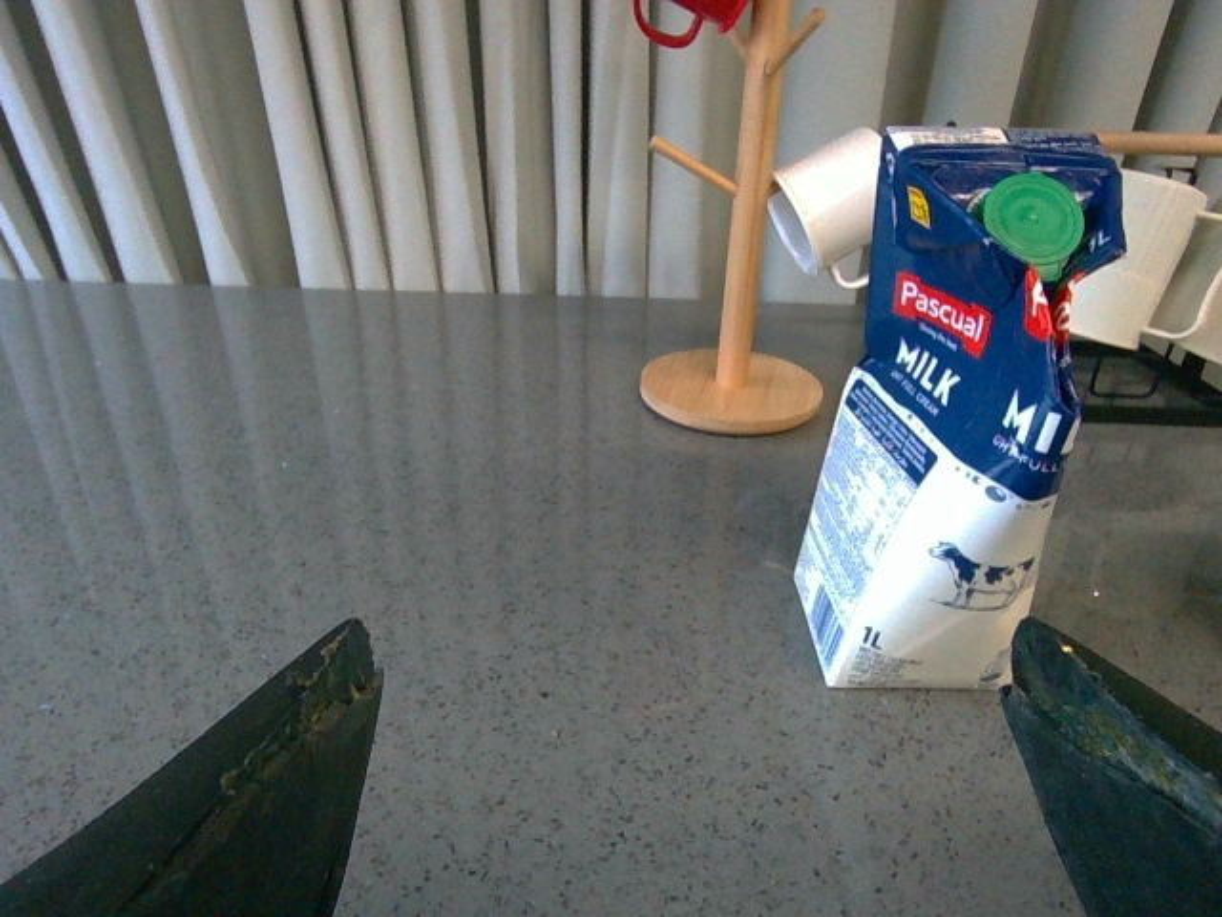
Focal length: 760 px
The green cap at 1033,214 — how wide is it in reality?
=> Roughly 2.9cm
